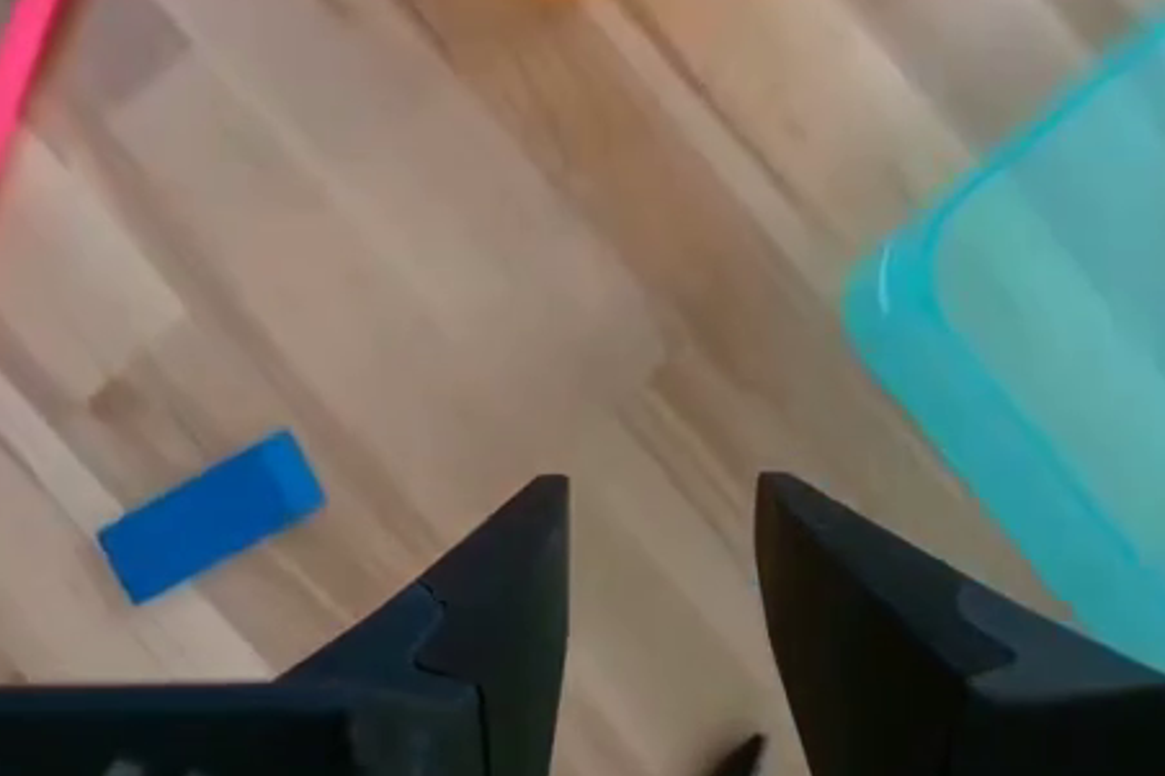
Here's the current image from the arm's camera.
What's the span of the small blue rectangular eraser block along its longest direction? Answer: 52 mm.
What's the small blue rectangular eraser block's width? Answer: 21 mm.
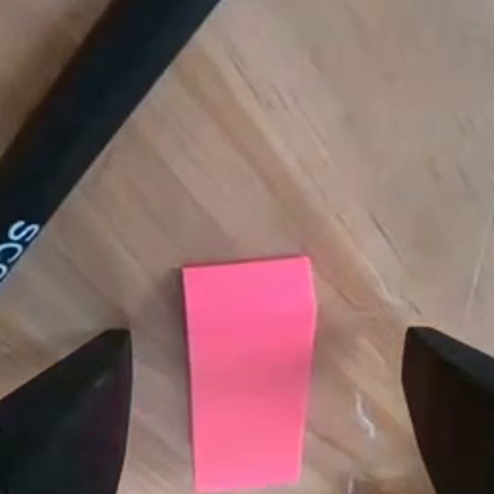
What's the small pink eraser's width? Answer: 22 mm.
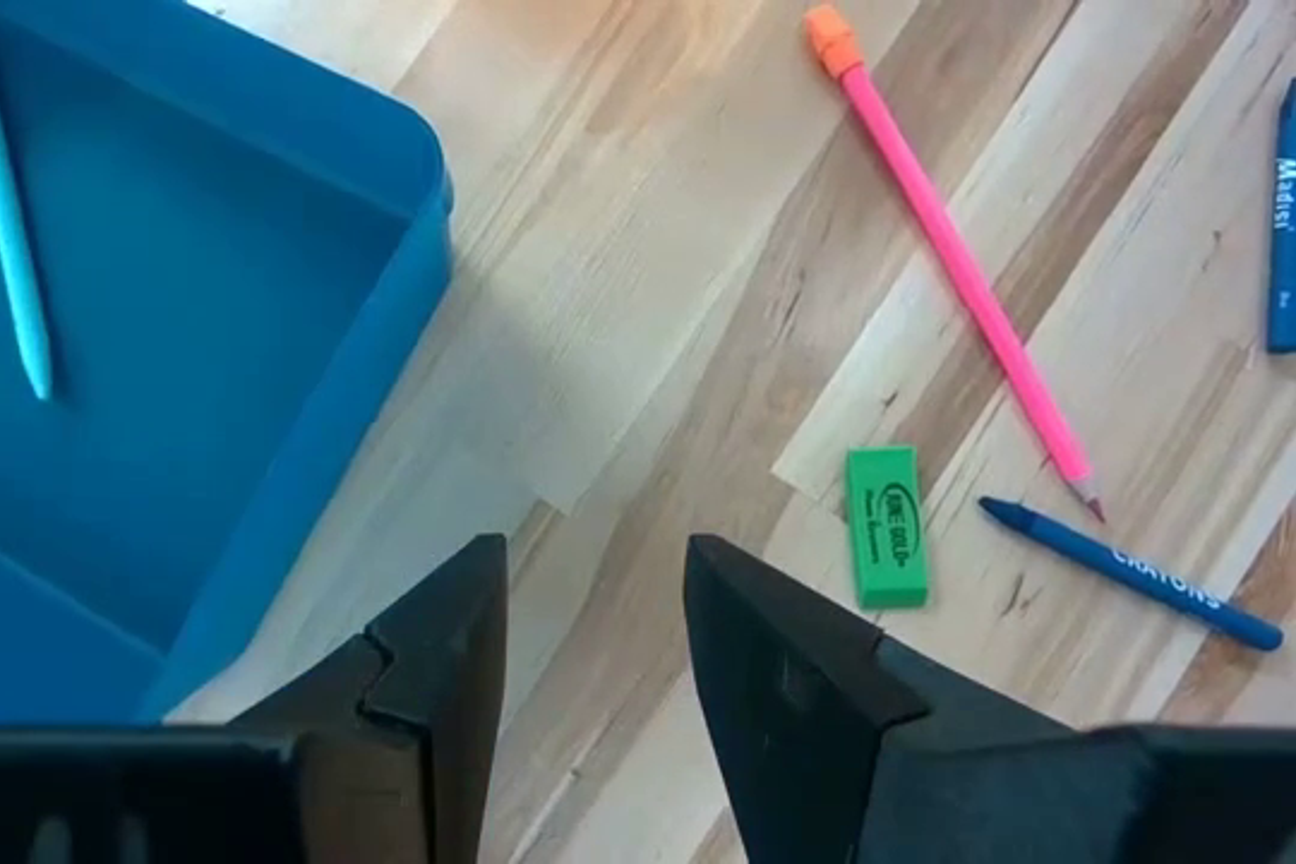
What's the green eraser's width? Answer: 21 mm.
